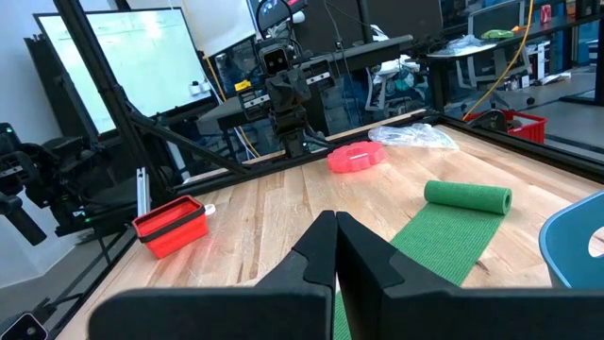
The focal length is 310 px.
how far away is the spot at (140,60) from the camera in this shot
276cm
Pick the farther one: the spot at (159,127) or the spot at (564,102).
the spot at (564,102)
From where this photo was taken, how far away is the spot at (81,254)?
270cm
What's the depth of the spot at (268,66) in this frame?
59cm
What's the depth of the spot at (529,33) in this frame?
215cm
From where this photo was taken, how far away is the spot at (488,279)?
29cm
